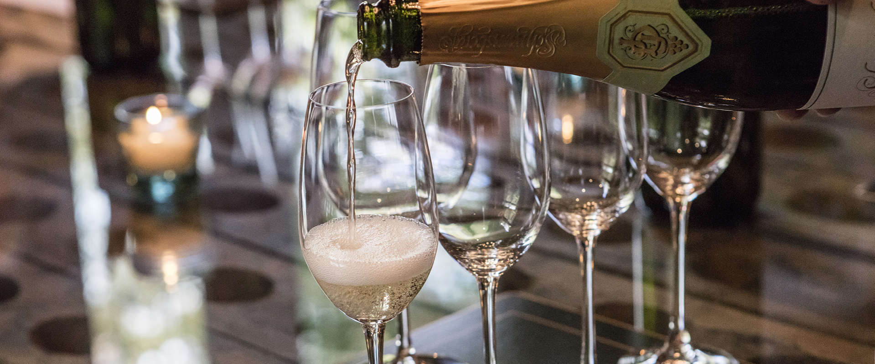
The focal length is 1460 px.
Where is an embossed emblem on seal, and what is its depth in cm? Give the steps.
Position in the image: (649, 41)
Edge pixels: (610, 37), (697, 45)
Span in pixels = sqrt((697 - 610)^2 + (45 - 37)^2) = 87 px
Real span: about 4.1 cm
Depth = focal length * real span / span in pixels = 1460 * 4.1 / 87 = 68.8 cm
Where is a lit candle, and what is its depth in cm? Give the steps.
Position in the image: (159, 141)
Edge pixels: (118, 138), (197, 143)
Span in pixels = sqrt((197 - 118)^2 + (143 - 138)^2) = 79 px
Real span: about 6.3 cm
Depth = focal length * real span / span in pixels = 1460 * 6.3 / 79 = 116.4 cm
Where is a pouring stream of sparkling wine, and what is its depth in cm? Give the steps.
Position in the image: (351, 131)
Edge pixels: (351, 247), (356, 42)
Span in pixels = sqrt((356 - 351)^2 + (247 - 42)^2) = 205 px
Real span: about 9.1 cm
Depth = focal length * real span / span in pixels = 1460 * 9.1 / 205 = 64.8 cm
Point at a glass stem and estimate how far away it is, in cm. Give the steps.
Position in the image: (678, 270)
Edge pixels: (678, 198), (678, 347)
Span in pixels = 347 - 198 = 149 px
Real span: about 8.2 cm
Depth = focal length * real span / span in pixels = 1460 * 8.2 / 149 = 80.3 cm
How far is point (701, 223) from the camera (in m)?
0.997
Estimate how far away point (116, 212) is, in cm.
110.4
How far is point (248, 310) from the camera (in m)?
0.910
